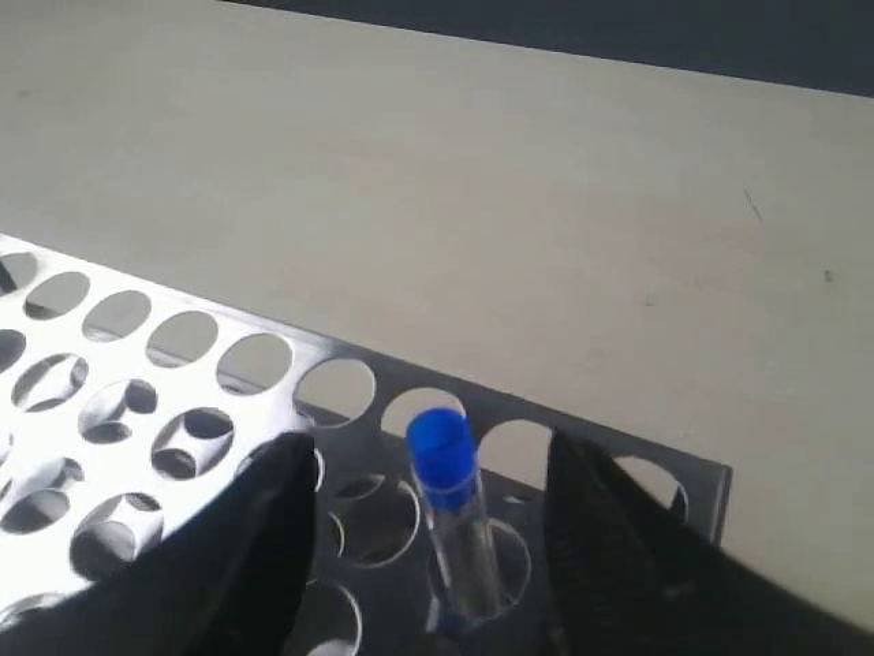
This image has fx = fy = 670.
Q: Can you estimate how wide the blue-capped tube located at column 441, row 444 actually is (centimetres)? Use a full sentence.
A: A gripper closing on the blue-capped tube located at column 441, row 444 needs an opening of about 1.2 centimetres.
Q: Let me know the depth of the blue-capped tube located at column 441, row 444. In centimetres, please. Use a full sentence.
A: In this image, the depth of the blue-capped tube located at column 441, row 444 is roughly 12.0 centimetres.
